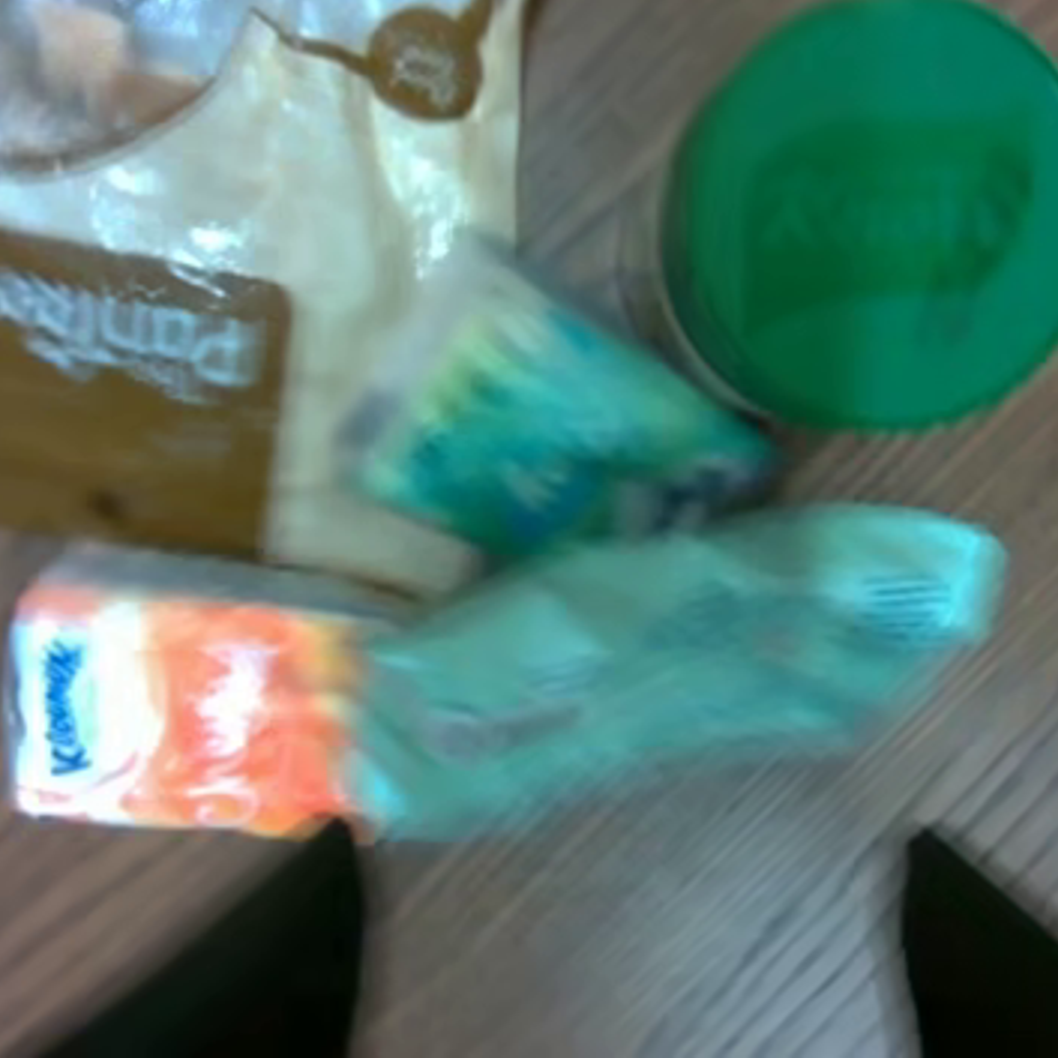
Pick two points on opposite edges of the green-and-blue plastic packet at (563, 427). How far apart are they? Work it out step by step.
Actual size ≈ 5.5 cm
Edge pixels: (480, 547), (623, 343)
Size in pixels = √((623 − 480)² + (547 − 343)²) = 249 px
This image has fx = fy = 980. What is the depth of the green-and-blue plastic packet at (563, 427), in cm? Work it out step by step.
Distance = focal length × actual size / size in pixels = 980 × 5.5 / 249 = 21.6 cm
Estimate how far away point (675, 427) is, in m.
0.22
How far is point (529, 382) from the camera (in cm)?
20.8
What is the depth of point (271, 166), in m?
0.19
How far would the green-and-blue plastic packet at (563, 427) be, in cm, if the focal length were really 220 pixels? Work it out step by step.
Distance = focal length × actual size / size in pixels = 220 × 5.5 / 249 = 4.9 cm
